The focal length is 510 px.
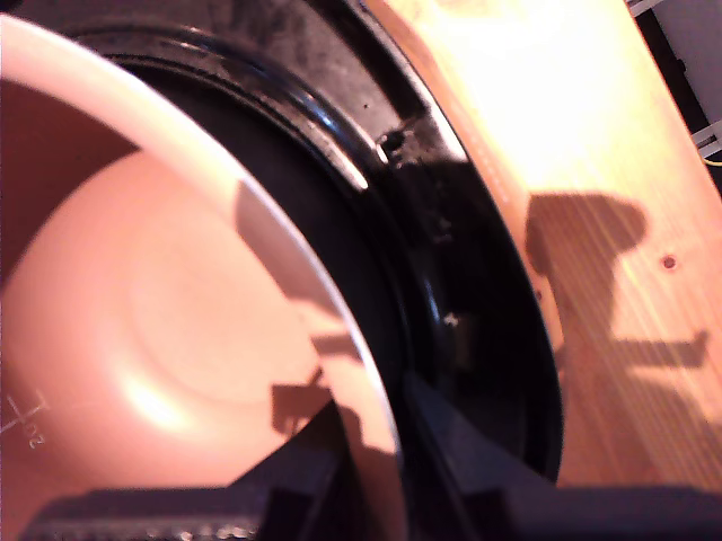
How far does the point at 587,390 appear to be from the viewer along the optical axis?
11.42 inches

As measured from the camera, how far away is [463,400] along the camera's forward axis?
126 millimetres

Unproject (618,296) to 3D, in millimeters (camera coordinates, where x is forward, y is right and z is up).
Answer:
(273, 135, -15)

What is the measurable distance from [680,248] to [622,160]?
0.054 m

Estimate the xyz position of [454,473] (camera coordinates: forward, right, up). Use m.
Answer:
(0.083, 0.014, -0.033)

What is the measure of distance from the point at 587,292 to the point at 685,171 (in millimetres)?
76

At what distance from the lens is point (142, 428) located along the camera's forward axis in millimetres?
164

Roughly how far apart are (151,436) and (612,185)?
0.239 metres

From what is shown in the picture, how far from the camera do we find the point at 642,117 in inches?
10.07

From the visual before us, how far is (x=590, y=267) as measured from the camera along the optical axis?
273 millimetres

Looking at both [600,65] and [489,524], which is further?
[600,65]

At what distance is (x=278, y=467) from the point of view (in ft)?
0.283

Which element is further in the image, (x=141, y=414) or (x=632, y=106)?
(x=632, y=106)

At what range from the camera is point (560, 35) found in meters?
0.260

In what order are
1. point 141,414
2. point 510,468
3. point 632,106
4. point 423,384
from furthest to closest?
1. point 632,106
2. point 141,414
3. point 423,384
4. point 510,468

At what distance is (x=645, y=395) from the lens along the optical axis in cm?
28.1

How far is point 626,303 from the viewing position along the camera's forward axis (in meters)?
0.272

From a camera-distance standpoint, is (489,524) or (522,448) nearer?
(489,524)

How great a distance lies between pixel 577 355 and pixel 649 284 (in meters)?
0.053

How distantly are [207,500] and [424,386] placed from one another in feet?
0.229

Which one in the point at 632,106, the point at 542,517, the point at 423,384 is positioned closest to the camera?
the point at 542,517

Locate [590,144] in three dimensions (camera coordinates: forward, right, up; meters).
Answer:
(0.263, 0.116, 0.064)
